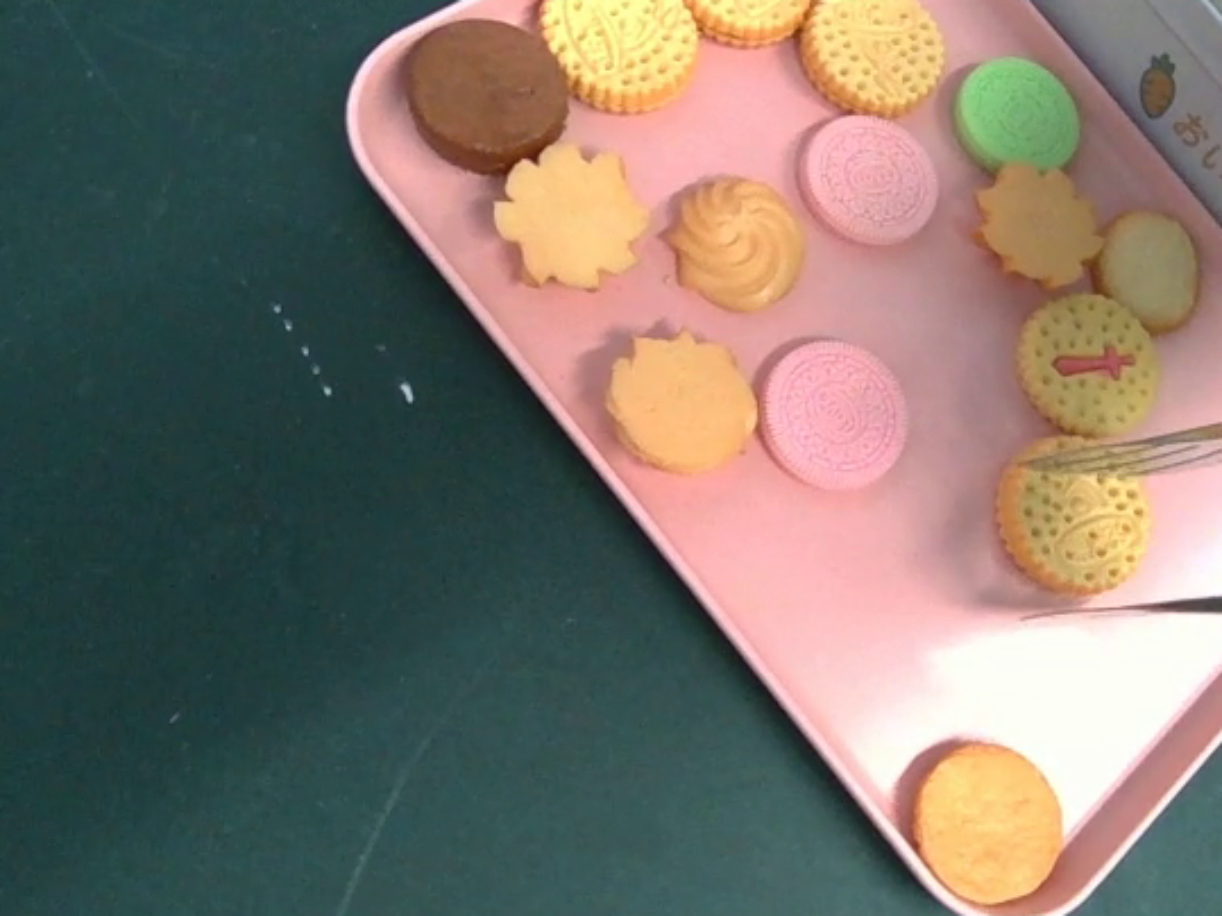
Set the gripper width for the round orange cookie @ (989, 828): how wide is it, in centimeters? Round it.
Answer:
4 cm
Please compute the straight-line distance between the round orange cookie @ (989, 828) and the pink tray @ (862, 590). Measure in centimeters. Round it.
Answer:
7 cm
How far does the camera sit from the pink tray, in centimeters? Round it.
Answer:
28 cm
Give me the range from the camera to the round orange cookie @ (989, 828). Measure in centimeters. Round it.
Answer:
26 cm
